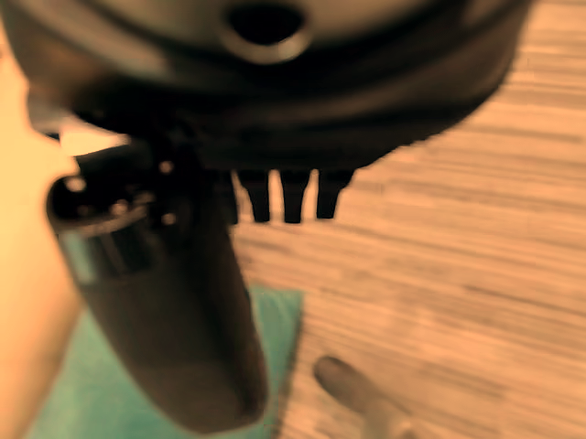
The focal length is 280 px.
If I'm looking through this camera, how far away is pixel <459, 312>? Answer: Roughly 0.596 m.
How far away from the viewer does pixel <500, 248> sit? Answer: Roughly 0.618 m.
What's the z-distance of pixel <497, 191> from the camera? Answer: Roughly 0.660 m.
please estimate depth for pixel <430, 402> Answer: Roughly 0.551 m.
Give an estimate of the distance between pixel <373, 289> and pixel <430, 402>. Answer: Roughly 0.244 m.
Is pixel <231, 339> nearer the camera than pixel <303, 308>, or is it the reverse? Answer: Pixel <231, 339>.
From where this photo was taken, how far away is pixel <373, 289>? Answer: Roughly 0.658 m.
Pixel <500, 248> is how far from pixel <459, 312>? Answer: Roughly 0.175 m.
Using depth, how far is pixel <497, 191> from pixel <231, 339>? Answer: Roughly 0.785 m.
